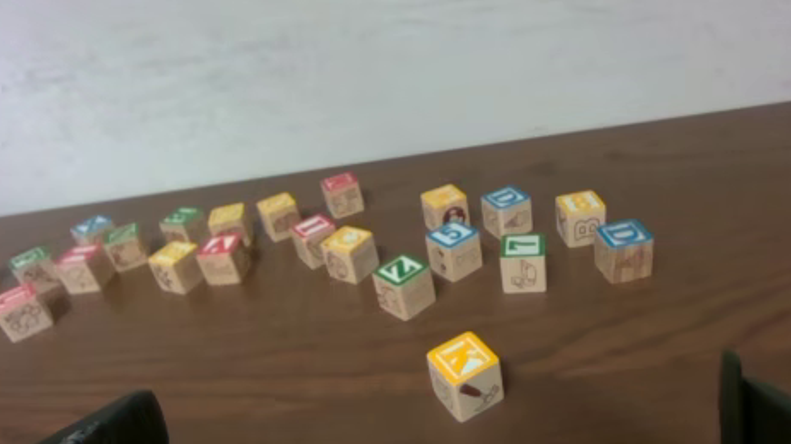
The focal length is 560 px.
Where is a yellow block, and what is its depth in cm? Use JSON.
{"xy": [463, 357], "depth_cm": 30.2}
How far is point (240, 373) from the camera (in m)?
0.364
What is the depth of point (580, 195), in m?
0.430
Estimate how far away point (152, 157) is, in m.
0.619
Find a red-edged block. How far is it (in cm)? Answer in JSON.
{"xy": [19, 309], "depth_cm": 42.2}
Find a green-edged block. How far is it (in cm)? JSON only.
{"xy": [402, 267], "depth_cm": 38.3}
